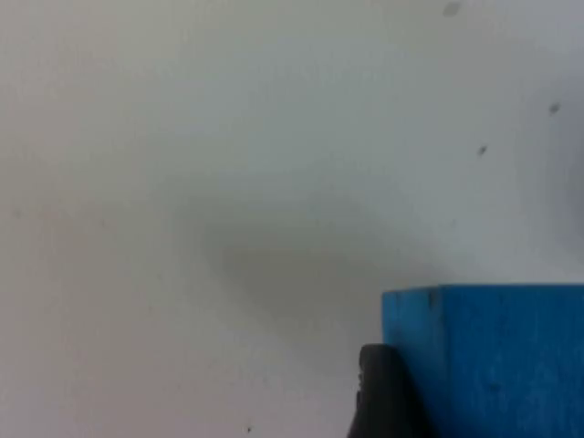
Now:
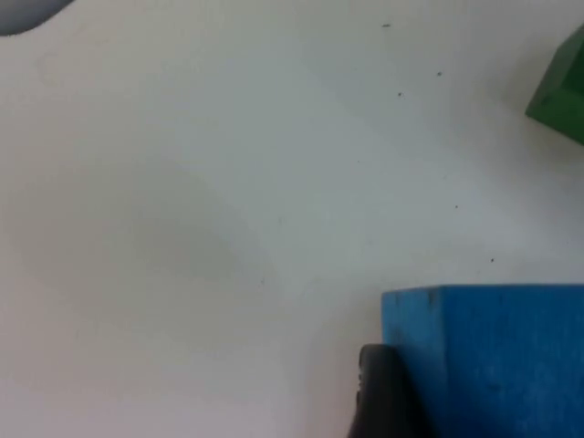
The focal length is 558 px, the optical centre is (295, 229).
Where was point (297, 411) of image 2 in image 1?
out of view
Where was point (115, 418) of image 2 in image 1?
out of view
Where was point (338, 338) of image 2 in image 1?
out of view
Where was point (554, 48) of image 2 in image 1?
out of view
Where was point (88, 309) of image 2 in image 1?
out of view
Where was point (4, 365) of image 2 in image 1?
out of view
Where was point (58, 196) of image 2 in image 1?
out of view
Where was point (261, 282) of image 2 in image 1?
out of view
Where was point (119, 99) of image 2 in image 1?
out of view
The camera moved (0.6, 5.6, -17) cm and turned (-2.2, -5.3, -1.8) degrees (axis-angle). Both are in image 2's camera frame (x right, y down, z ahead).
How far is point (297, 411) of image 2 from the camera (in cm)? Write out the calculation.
In image 1: out of view, so can't triangulate
Estimated depth ≈ 31.6 cm
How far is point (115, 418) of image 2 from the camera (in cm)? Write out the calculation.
In image 1: out of view, so can't triangulate
Estimated depth ≈ 31.6 cm
